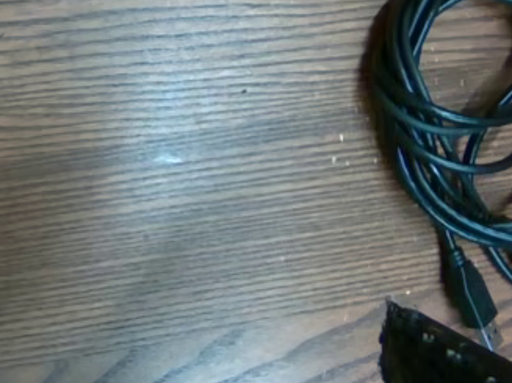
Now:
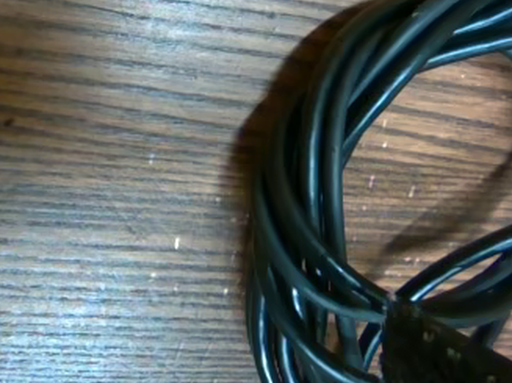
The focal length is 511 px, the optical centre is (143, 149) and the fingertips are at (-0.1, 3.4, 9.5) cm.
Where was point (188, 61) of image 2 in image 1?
[321, 42]
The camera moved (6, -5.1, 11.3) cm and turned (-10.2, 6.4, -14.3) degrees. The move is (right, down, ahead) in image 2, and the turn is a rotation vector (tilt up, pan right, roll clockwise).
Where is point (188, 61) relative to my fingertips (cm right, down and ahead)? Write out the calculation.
Same point in image 1: (321, 42)
Lens distortion: small
Without the rotation = (321, 42) rotated by (10.2, -6.4, 14.3) degrees = (298, -9)
Parallax in x = 298 - 188 = 110 px
Pixels from centre = 298 - 143 = 155 px
Depth = (focal length · move right - pixels from centre · move ahead) / parallax = (511 · 6 - 155 · 11.3) / 110 = (3066 - 1751.5) / 110 = 1314.5 / 110 = 11.9 cm
Right of the camera = (x - centre x) · depth / focal length = (188 - 143) · 11.9 / 511 = 1.0 cm
Down from the camera = (y - centre y) · depth / focal length = (61 - 149) · 11.9 / 511 = -2.0 cm
From the fingertips = (right, down, depth) - fingertips = (1.0, -2.0, 11.9) - (-0.1, 3.4, 9.5) = (1.1, -5.4, 2.4) cm
Between the fingers? no
